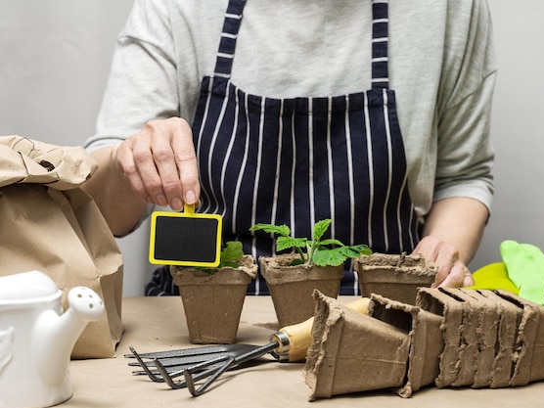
**Question:** will need to grip the potted green plant at 303,269, how wide is it
**Answer:** approximately 10.4 centimetres

**Question:** 8.2 centimetres wide hole, the watering can spout at 64,331 pass or not
True or false?
**Answer:** true

**Question:** Work out how long the green seedling at 314,246 is.
**Answer:** approximately 11.9 centimetres

**Question:** Estimate, in the real 3D scene, the distance from the potted green plant at 303,269 to the stacked fiber pot at 438,342.
**Answer:** approximately 17.5 centimetres

